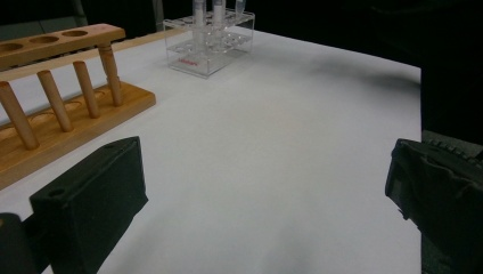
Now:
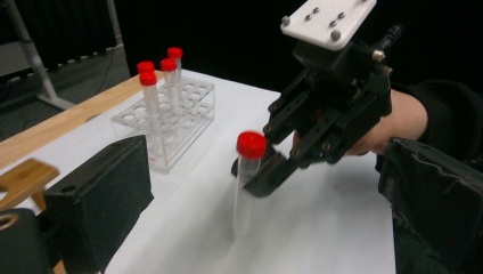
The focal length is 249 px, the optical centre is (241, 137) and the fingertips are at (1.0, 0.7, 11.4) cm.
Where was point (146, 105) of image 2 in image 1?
[193, 14]
